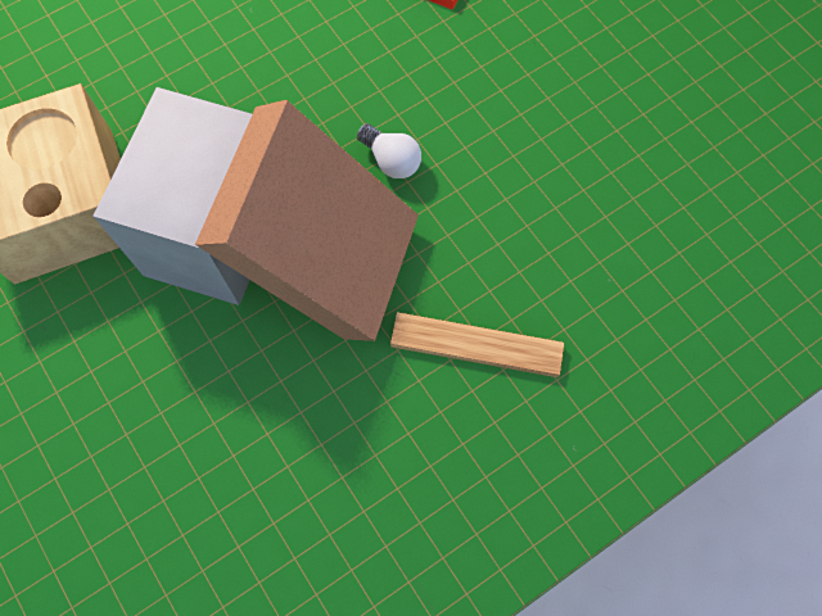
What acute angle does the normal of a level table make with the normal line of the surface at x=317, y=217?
51 deg.
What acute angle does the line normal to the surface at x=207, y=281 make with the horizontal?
0 deg.
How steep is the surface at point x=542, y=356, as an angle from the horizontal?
0 deg.
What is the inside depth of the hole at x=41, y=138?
0.005 m.
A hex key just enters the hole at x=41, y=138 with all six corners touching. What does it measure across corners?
0.044 m.
